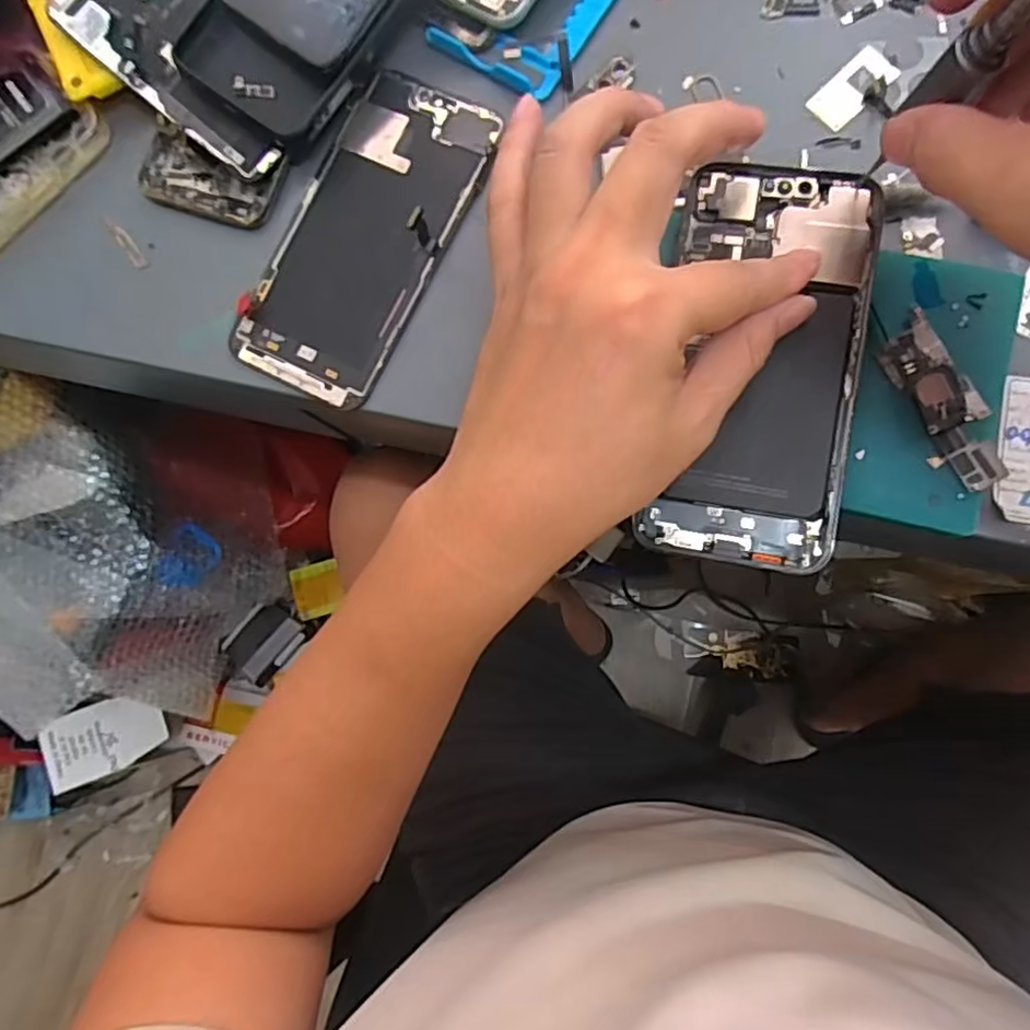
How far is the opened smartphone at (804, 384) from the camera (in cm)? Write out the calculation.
Edges: (792, 168), (733, 565)
Actual span across the view ≈ 15.9 cm
Apparent span = √((792 - 733)² + (565 - 168)²) = 401 px
Focal length ≈ 670 px
Depth = focal length · actual span / apparent span = 670 · 15.9 / 401 = 26.6 cm
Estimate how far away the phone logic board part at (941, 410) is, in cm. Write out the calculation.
Edges: (912, 309), (998, 482)
Actual span across the view ≈ 7.4 cm
Apparent span = √((998 - 912)² + (482 - 309)²) = 193 px
Depth = focal length · actual span / apparent span = 670 · 7.4 / 193 = 25.7 cm
